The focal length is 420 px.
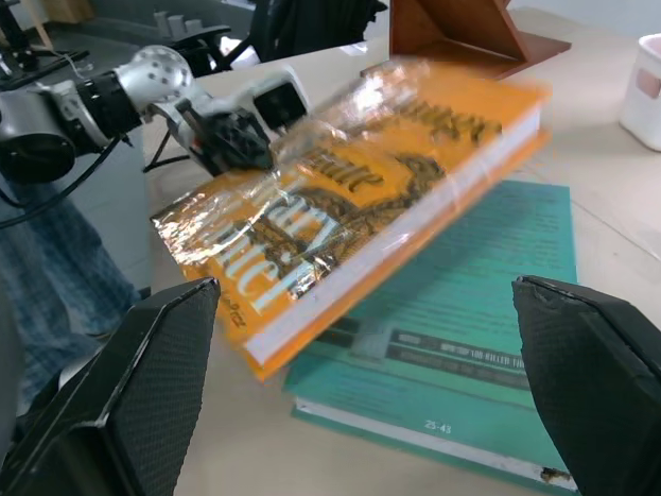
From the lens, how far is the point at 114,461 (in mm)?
57

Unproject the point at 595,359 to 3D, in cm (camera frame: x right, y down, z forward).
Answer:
(4.4, 1.8, 6.9)

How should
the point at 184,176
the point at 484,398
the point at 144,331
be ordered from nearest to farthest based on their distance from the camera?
the point at 144,331 < the point at 484,398 < the point at 184,176

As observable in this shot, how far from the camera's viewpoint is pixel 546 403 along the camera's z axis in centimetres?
8.3

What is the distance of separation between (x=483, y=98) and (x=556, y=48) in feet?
1.50

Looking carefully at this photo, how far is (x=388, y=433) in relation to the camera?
250 mm

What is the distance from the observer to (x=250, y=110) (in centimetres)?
37.8

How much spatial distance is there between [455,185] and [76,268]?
3.101 ft

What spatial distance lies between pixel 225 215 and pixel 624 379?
25.6 cm

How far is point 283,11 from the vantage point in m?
1.13

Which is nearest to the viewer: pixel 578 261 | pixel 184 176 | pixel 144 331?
pixel 144 331

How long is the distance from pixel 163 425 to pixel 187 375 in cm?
1.2

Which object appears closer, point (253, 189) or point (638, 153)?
point (253, 189)

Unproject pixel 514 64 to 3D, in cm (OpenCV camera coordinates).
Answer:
(26.1, -26.2, 59.4)

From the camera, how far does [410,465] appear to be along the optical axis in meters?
0.24

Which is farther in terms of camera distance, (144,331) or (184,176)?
(184,176)

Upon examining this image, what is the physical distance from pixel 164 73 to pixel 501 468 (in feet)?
1.41

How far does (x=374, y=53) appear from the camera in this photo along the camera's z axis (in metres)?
0.72

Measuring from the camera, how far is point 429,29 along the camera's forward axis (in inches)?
26.44

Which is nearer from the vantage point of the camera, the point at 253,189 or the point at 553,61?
the point at 253,189

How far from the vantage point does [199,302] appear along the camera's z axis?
91 mm

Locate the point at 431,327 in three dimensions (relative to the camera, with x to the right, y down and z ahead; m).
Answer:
(0.065, 0.051, 0.270)

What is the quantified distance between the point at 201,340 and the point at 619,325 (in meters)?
0.08
